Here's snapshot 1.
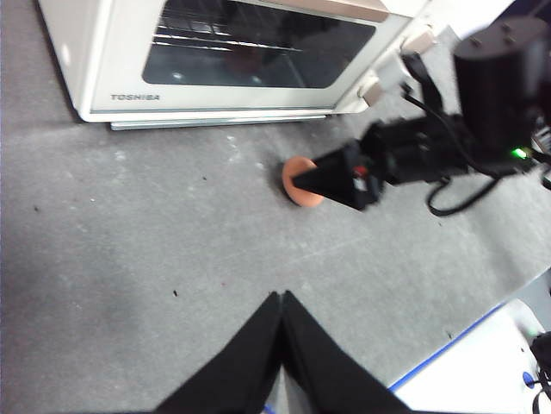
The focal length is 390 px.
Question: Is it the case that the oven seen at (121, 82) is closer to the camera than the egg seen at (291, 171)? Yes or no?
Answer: Yes.

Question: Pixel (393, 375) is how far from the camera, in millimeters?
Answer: About 387 millimeters from the camera.

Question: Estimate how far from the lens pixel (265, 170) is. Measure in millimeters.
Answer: It's roughly 437 millimeters from the lens.

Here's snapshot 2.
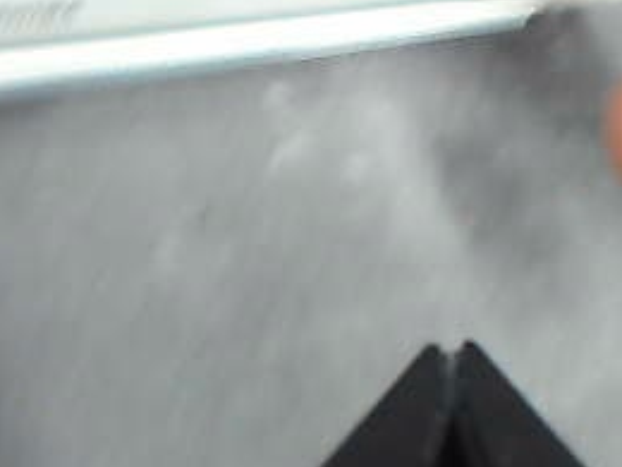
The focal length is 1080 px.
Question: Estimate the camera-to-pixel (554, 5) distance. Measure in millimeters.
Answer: About 503 millimeters from the camera.

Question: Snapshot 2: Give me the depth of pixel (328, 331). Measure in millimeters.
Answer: It's 399 millimeters away.

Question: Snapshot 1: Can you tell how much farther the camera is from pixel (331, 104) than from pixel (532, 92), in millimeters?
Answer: Roughly 208 millimeters farther from the camera.

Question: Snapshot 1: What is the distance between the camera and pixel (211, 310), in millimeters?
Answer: Maybe 327 millimeters.

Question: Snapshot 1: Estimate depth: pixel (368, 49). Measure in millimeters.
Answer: Estimated at 414 millimeters.

